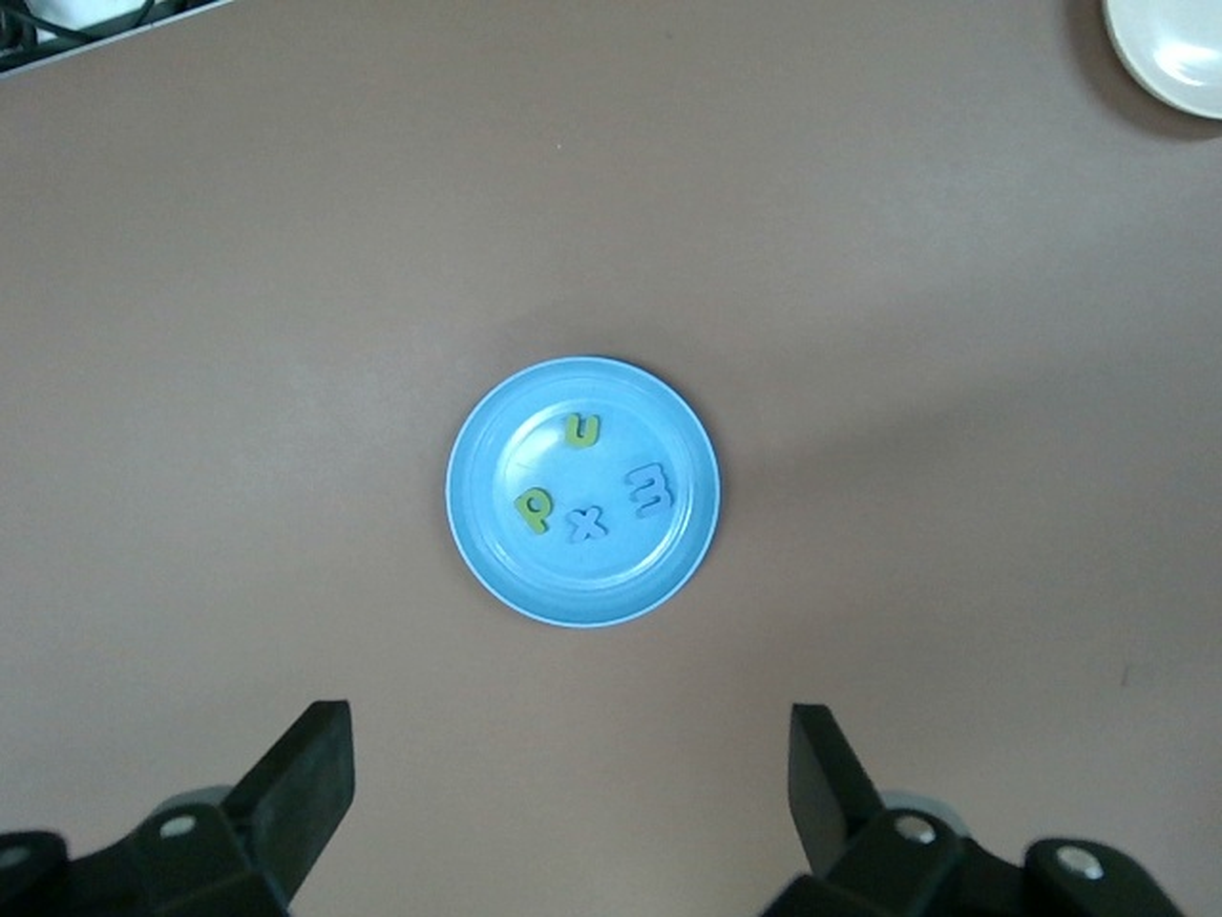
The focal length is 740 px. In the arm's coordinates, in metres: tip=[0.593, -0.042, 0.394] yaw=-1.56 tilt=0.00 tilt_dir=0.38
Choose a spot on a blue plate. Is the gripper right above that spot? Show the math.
Blue plate: at (583, 486)
Spot straight below the gripper: (605, 504)
Error right in the image ≈ -0.016 m
Error up in the image ≈ 0.014 m
Image right, in the arm's axes = (cos(yaw), sin(yaw)) = (cos(-1.56), sin(-1.56)) = (0.011, -1.000)
Image up, in the arm's axes = (-sin(yaw), cos(yaw)) = (1.000, 0.011)
Move = error right · image right + error up · image up = -0.016 · (0.011, -1.000) + 0.014 · (1.000, 0.011) = (0.014, 0.016) m
Target = tip + move = (0.593, -0.042) + (0.014, 0.016) = (0.607, -0.026) m
Distance to move = √(0.014² + 0.016²) = 0.021 m
Lined up (within 0.02 m)? 0.021 ≥ 0.02, so no
